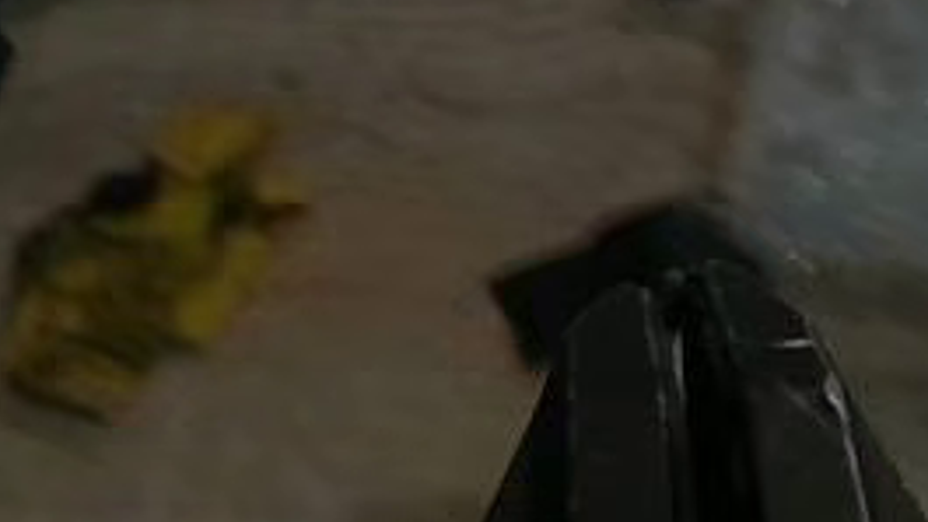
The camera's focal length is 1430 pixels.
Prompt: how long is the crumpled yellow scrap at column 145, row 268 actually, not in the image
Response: 0.045 m

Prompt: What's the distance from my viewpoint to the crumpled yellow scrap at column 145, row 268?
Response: 0.178 m

